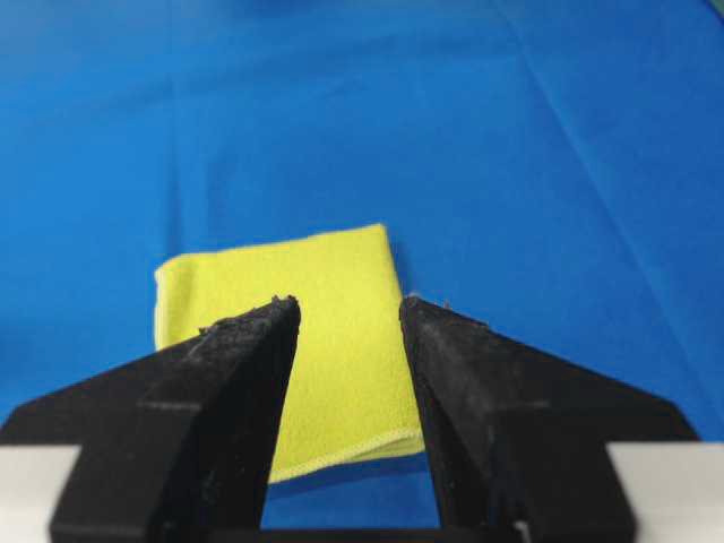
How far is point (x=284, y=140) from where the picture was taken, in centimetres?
Approx. 53.7 cm.

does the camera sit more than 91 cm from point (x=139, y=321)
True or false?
False.

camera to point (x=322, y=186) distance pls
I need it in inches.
Approx. 19.8 in.

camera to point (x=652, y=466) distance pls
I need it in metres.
Approx. 0.077 m.

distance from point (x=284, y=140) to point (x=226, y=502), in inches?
Approx. 17.5 in.

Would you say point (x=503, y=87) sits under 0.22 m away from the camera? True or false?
False.

